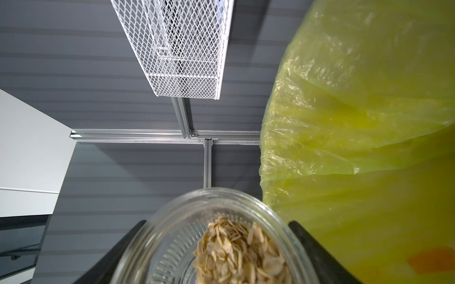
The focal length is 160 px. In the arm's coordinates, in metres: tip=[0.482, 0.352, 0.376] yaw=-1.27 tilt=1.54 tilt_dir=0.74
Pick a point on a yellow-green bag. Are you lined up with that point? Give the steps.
Yellow-green bag: pixel (337, 180)
Going straight down, the gripper lands at: (221, 230)
Gap right in the picture: about -0.061 m (measured in the arm's xy plane; from this camera angle, the point appears right of the landing spot)
Gap up in the picture: about 0.063 m
Picture right, in the arm's axes = (cos(yaw), sin(yaw)) = (cos(-1.27), sin(-1.27)) = (0.296, -0.955)
Picture up, in the arm's axes = (-sin(yaw), cos(yaw)) = (0.955, 0.296)
Move = gap right * picture right + gap up * picture up = -0.061 * (0.296, -0.955) + 0.063 * (0.955, 0.296) = (0.042, 0.077) m
Target = tip + move = (0.482, 0.352) + (0.042, 0.077) = (0.524, 0.429) m
Length of the move = sqrt(0.042^2 + 0.077^2) = 0.088 m
Lined up (within 0.02 m)? 0.088 >= 0.02, so no
